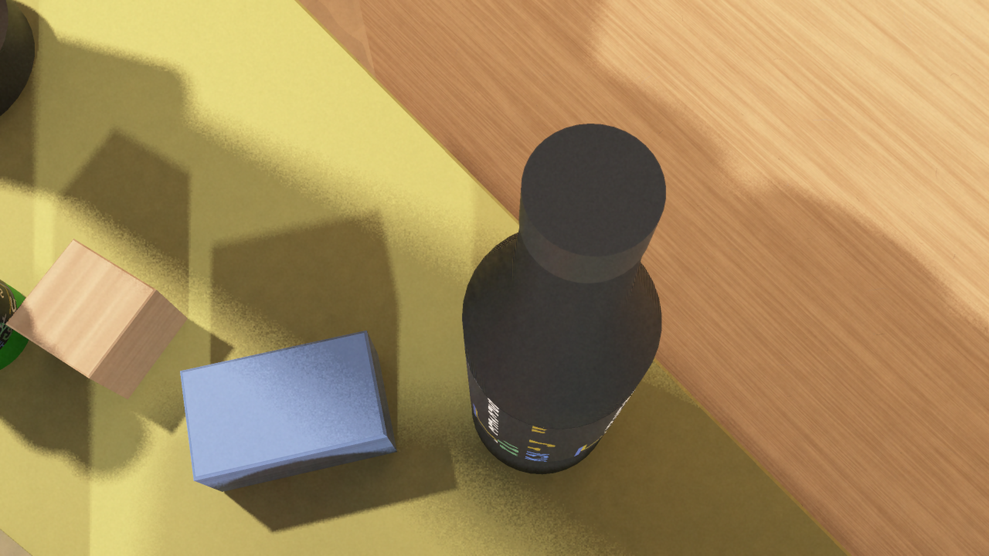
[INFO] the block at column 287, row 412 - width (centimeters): 5.2
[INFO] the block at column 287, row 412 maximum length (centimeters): 7.8
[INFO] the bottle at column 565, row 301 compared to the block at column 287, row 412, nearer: bottle
